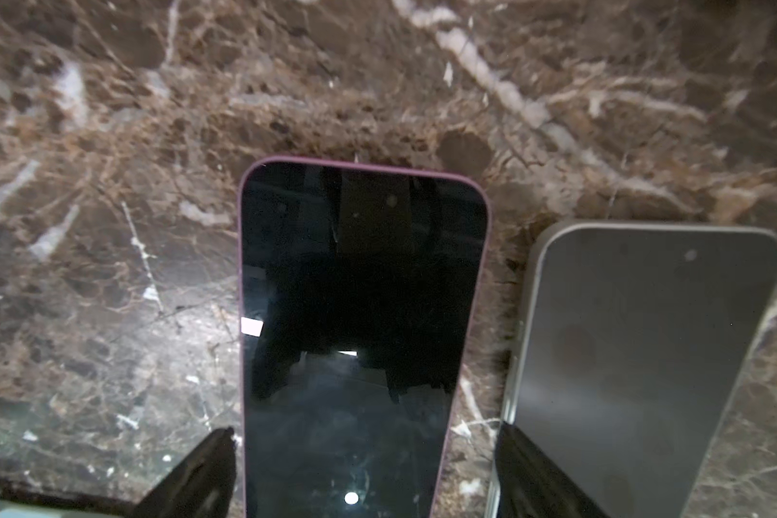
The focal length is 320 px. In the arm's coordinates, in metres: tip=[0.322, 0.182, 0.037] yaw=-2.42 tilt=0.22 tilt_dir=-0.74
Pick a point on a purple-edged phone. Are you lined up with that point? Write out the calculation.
Purple-edged phone: pixel (363, 241)
Spot straight below the gripper: (363, 405)
Error right in the image ≈ 0.001 m
Error up in the image ≈ 0.054 m
Image right, in the arm's axes = (cos(yaw), sin(yaw)) = (cos(-2.42), sin(-2.42)) = (-0.751, -0.661)
Image up, in the arm's axes = (-sin(yaw), cos(yaw)) = (0.661, -0.751)
Move = error right · image right + error up · image up = 0.001 · (-0.751, -0.661) + 0.054 · (0.661, -0.751) = (0.035, -0.041) m
Goal = tip + move = (0.322, 0.182) + (0.035, -0.041) = (0.357, 0.141) m
Distance to move = √(0.035² + (-0.041)²) = 0.054 m
Lined up (within 0.02 m)? 0.054 ≥ 0.02, so no
